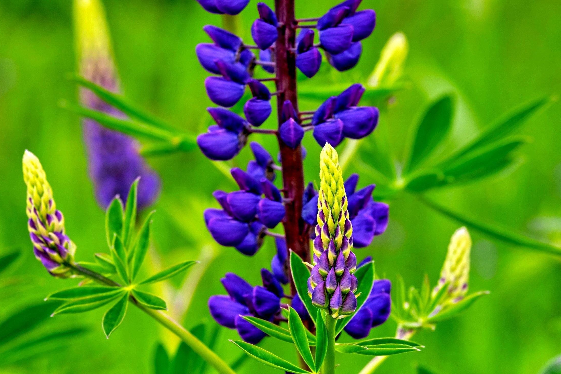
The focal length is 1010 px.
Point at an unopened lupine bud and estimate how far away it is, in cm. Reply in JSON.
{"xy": [332, 242], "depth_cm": 29.3}
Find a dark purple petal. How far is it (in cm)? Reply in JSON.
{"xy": [220, 144], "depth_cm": 34.4}
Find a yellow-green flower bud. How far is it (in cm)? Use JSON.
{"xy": [45, 221], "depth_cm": 31.9}
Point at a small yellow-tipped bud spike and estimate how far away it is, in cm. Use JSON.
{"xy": [456, 266], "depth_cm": 35.7}
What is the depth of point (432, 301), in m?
0.355
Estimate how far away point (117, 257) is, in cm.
33.2
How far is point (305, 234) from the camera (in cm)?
34.0
